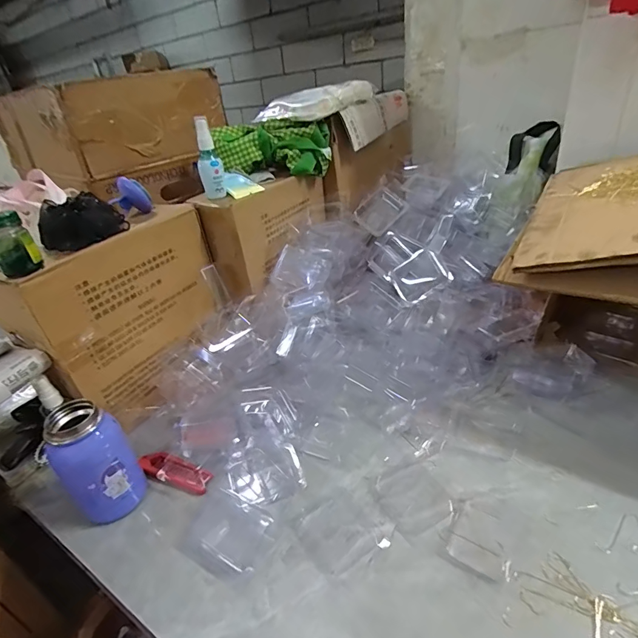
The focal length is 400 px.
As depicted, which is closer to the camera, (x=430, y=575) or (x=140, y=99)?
(x=430, y=575)

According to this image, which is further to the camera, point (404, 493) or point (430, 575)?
point (404, 493)

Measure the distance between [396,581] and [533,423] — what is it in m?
0.280

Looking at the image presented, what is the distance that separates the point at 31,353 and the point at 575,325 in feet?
2.674

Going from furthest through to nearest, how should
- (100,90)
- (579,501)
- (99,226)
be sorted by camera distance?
1. (100,90)
2. (99,226)
3. (579,501)

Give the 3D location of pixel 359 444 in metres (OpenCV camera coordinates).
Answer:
(0.055, 0.168, 0.531)

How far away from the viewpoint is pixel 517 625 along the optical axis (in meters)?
0.343

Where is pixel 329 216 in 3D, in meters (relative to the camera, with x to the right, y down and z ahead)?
(0.022, -0.221, 0.856)

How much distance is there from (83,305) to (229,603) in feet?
1.262

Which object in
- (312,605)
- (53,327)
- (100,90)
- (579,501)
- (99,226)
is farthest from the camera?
(100,90)

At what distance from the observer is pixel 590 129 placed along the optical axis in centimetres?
72.8

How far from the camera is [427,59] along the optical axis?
3.089 ft

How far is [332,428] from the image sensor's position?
0.559 meters

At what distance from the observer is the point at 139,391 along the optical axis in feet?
1.993

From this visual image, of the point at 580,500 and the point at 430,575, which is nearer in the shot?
the point at 430,575

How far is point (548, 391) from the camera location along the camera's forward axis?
1.877ft

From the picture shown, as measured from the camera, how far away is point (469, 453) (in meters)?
0.499

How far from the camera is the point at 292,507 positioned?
460 mm

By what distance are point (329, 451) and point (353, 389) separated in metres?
0.111

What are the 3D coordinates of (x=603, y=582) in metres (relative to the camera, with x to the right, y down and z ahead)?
(0.260, 0.240, 0.361)

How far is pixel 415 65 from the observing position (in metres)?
0.957

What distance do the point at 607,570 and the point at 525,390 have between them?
0.819 ft

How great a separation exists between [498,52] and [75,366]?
98.2cm
